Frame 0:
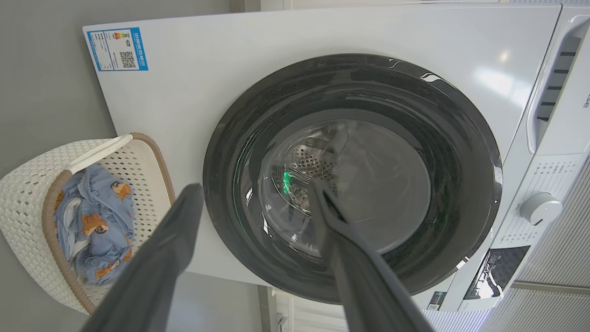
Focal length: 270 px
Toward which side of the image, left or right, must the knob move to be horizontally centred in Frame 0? left
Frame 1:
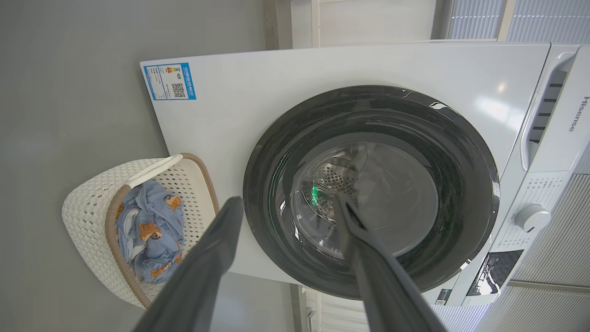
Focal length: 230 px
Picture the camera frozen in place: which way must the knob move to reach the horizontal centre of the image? left
